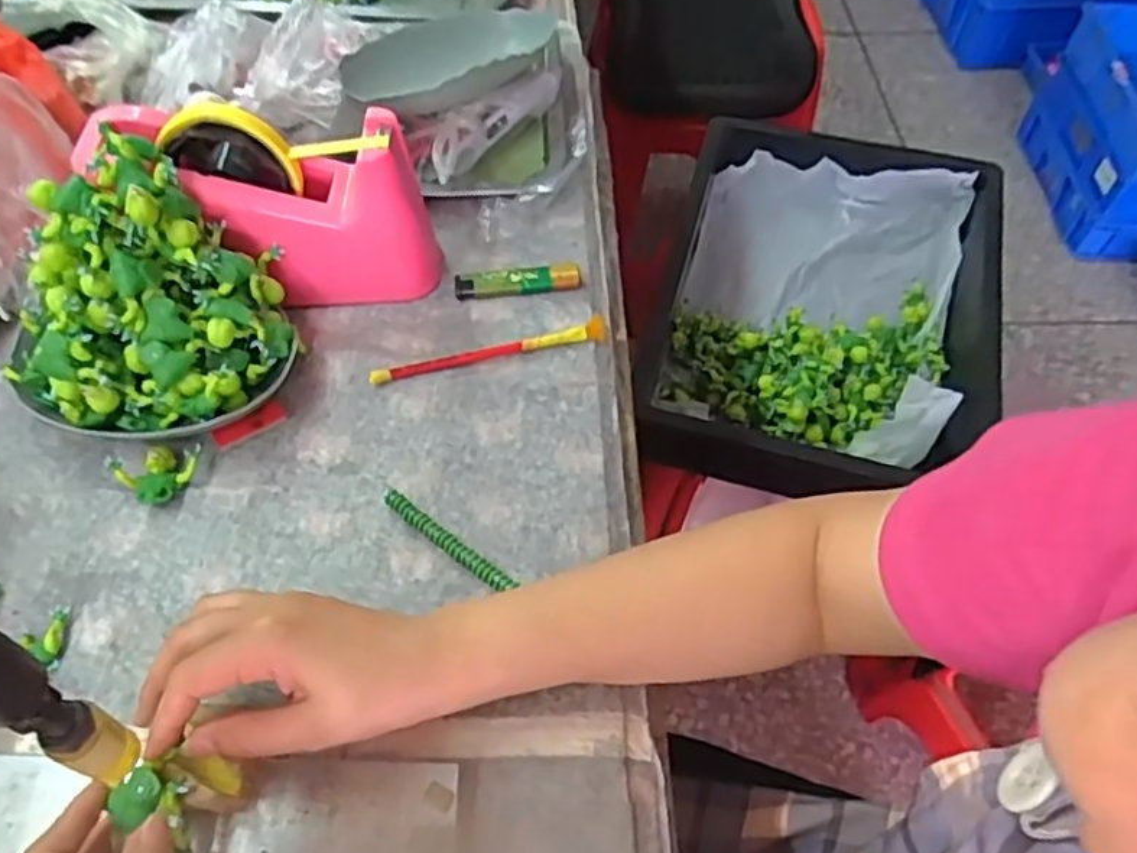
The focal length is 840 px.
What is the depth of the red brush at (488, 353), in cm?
51.6
